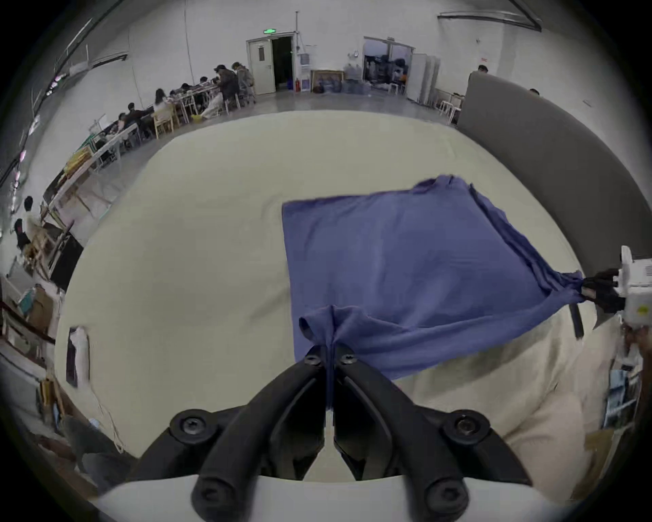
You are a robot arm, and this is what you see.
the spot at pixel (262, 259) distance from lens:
31.5 cm
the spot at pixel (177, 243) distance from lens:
33.4 cm
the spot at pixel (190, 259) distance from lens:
31.1 cm
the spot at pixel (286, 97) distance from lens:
395.2 cm
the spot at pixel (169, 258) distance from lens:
31.3 cm
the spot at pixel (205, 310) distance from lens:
25.9 cm
